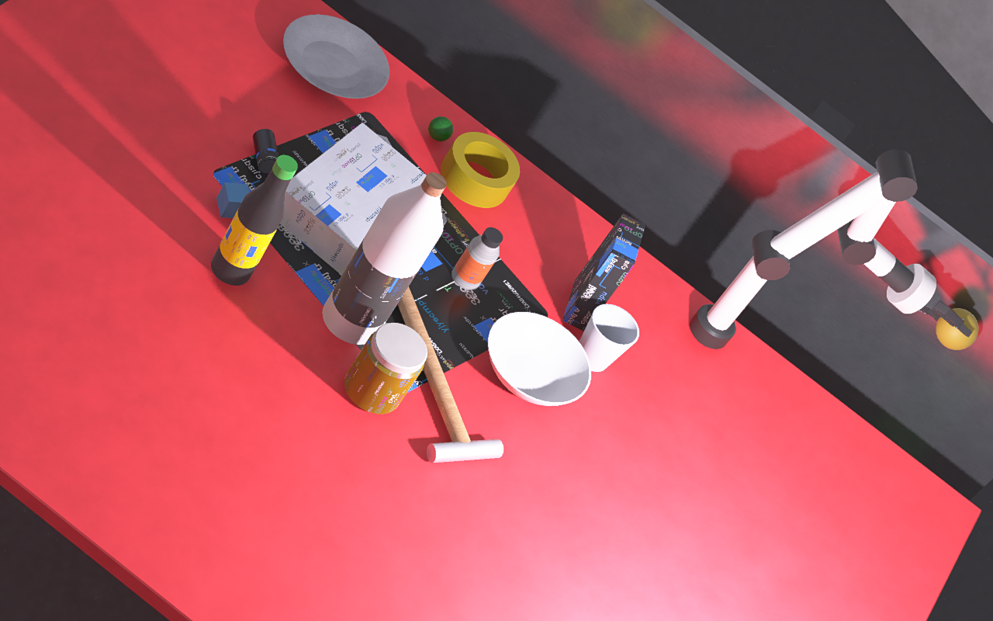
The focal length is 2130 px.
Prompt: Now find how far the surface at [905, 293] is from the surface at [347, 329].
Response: 0.90 m

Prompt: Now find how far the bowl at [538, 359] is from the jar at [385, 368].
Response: 0.34 m

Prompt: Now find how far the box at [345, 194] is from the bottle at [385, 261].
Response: 0.25 m

